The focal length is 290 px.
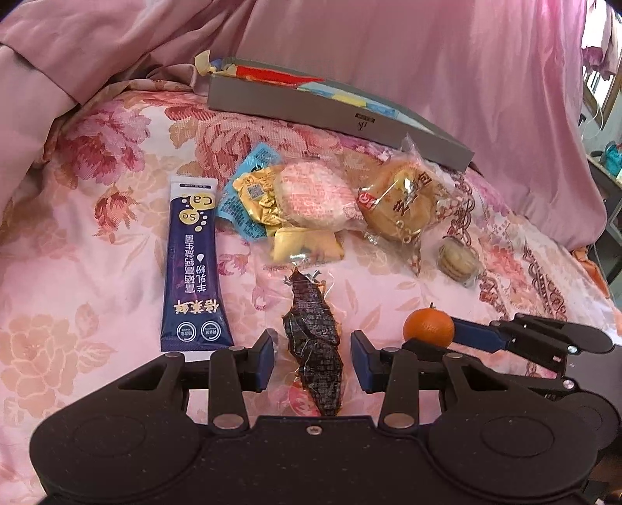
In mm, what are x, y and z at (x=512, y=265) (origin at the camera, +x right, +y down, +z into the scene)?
(294, -5, 359)

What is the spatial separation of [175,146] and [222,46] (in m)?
0.271

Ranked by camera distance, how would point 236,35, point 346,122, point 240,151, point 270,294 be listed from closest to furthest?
1. point 270,294
2. point 240,151
3. point 346,122
4. point 236,35

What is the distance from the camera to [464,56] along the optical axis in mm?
452

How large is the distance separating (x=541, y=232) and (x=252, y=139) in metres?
0.651

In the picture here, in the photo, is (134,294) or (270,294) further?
(270,294)

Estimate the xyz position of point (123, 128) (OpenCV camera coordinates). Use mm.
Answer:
(-177, -130, 204)

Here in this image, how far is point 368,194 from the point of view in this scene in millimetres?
259

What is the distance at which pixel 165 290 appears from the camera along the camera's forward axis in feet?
0.537

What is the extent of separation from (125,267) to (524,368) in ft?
1.141

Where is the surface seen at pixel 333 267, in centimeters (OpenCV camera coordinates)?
(1.6, -0.1, 23.9)

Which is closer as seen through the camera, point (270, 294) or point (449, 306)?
point (270, 294)

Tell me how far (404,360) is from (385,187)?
19.9 centimetres

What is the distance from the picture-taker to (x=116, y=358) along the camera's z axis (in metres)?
0.124

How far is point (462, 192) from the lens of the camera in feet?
1.092

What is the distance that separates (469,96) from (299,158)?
51.5 centimetres

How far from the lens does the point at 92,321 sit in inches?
5.18

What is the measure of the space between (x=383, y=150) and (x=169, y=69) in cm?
27.5

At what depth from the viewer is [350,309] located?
0.216 metres

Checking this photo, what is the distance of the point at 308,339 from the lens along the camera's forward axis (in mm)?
136

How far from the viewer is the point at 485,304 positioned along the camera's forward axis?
27.4 cm

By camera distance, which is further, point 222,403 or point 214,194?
point 214,194

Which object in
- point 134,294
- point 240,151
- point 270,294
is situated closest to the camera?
point 134,294
